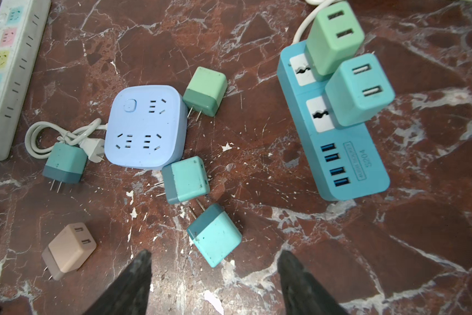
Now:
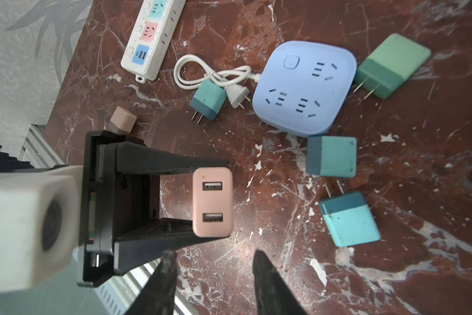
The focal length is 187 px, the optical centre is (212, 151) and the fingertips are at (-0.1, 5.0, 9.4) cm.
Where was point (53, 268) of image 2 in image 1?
out of view
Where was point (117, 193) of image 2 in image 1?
out of view
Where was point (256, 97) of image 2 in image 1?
[107, 146]
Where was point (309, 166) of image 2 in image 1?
[168, 196]
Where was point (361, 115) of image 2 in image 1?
[203, 135]
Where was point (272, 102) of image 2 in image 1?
[122, 146]
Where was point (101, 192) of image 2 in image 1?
out of view
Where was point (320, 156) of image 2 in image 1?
[174, 183]
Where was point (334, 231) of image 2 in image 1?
[204, 253]
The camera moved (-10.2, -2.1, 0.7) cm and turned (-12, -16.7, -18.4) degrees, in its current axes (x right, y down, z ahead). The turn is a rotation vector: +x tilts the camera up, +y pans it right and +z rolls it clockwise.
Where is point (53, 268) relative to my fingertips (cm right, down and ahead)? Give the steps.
Match in image 1: out of view, so can't triangulate
Depth by eye ≈ 7.6 cm
Right of the camera ≈ -6.5 cm
Down from the camera ≈ 4.4 cm
Offset = (right, down, depth) − fingertips = (-6.5, 4.4, 7.6) − (-0.1, 5.0, 9.4) = (-6.4, -0.6, -1.8) cm
Between the fingers? no
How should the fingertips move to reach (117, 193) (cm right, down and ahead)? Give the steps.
Match in image 1: out of view, so can't triangulate
Depth by eye ≈ 13.1 cm
Right of the camera ≈ -6.6 cm
Down from the camera ≈ 2.7 cm
Offset = (right, down, depth) − fingertips = (-6.6, 2.7, 13.1) − (-0.1, 5.0, 9.4) = (-6.5, -2.3, 3.7) cm
Between the fingers? no
